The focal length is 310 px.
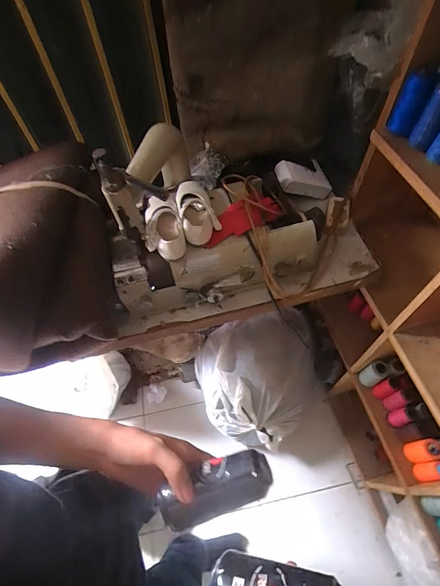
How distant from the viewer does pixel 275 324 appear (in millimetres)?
1184

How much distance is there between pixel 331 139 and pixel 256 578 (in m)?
0.89

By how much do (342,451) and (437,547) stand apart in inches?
16.63

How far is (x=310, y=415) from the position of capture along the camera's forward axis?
1.25m

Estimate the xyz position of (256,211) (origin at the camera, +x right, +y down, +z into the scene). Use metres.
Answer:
(0.082, -0.184, 0.701)

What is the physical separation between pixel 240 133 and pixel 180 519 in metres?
0.82

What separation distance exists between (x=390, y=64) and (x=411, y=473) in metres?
0.98

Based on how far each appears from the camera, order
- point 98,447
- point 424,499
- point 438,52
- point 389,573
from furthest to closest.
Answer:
point 389,573, point 424,499, point 438,52, point 98,447

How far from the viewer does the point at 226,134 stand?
805 millimetres

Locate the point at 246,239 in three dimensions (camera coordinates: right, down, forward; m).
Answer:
(0.058, -0.117, 0.674)

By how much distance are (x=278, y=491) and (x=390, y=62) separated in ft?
4.23

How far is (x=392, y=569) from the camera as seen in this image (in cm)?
99.0

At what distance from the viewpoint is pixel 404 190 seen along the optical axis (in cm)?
79.3

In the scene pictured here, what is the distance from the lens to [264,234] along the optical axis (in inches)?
26.50

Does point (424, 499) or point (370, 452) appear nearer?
point (424, 499)

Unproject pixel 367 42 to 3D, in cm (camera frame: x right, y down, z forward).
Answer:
(27.4, -46.5, 57.3)

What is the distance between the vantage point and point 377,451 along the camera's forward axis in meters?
1.12

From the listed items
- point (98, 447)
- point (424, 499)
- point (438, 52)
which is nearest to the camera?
point (98, 447)

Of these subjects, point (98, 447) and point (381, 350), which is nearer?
point (98, 447)

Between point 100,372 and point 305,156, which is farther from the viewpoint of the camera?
point 100,372

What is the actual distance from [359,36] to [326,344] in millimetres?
1028

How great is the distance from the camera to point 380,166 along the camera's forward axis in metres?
0.73

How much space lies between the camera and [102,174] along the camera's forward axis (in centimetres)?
50.6
